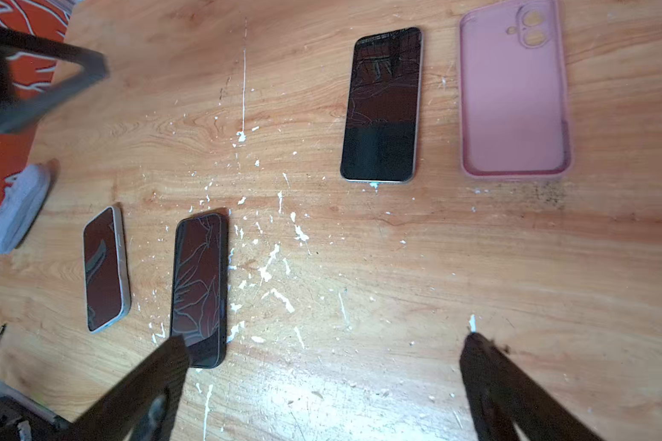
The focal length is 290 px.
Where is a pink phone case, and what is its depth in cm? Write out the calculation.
Position in the image: (515, 138)
Edge pixels: (504, 1), (518, 179)
Size in the image = √((518 − 504)² + (179 − 1)²) = 179 px
Real size ≈ 15.2 cm
Distance from the camera = focal length × real size / size in the image = 290 × 15.2 / 179 = 24.6 cm
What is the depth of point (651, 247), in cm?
18.5
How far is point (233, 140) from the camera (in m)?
0.362
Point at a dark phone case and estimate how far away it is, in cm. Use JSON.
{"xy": [213, 213], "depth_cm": 33.1}
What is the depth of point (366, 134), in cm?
28.1
